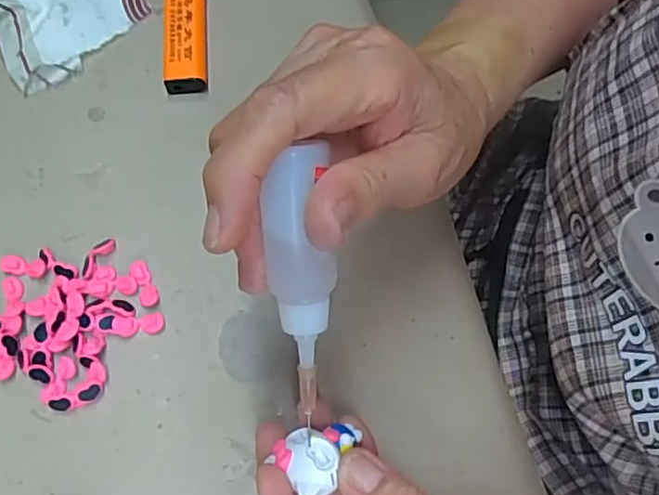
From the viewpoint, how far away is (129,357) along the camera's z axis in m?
0.289

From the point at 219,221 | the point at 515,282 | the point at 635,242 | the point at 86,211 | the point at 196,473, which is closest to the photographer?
the point at 219,221

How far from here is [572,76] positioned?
0.293 meters

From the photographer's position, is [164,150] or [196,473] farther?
[164,150]

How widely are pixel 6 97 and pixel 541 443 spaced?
357mm

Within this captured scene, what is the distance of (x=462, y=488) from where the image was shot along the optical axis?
0.882 ft

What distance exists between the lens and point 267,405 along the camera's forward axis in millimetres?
282

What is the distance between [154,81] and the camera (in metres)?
0.351

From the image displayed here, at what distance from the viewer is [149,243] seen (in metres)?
0.310

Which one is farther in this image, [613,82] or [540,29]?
[540,29]

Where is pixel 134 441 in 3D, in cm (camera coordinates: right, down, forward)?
(-8.9, 8.9, 27.4)

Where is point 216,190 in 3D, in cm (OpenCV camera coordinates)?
(-3.2, -1.6, 17.0)

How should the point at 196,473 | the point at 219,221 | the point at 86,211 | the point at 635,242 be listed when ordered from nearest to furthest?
the point at 219,221
the point at 635,242
the point at 196,473
the point at 86,211

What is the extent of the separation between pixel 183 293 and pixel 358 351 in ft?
0.301

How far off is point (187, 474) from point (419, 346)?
123mm

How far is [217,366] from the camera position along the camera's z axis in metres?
0.289

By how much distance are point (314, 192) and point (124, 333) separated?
0.156 metres

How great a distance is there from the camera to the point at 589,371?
247mm

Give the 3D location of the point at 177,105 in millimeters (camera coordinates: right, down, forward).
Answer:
(-86, -81, 343)

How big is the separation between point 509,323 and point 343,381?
117 mm

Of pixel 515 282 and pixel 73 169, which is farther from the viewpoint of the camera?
pixel 515 282

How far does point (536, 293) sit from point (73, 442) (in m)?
0.248

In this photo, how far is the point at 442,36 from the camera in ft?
0.887
